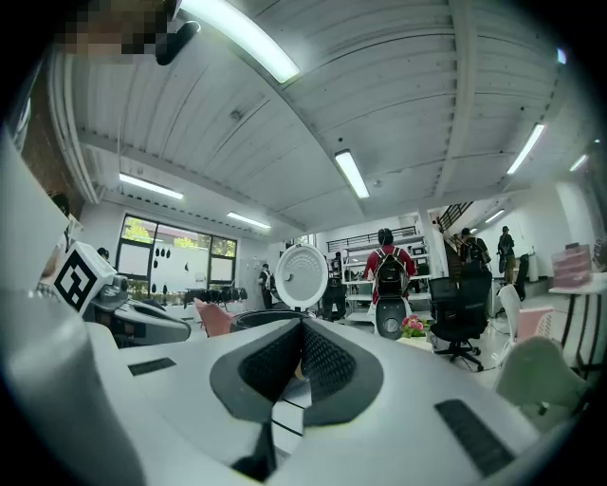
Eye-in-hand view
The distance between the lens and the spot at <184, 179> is 79.7 in.
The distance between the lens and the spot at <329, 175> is 98.0 in.
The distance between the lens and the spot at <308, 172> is 94.7 in.
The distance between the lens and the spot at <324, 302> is 110.2 in.
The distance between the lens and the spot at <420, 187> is 104.3 in.
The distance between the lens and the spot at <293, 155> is 79.1 in.
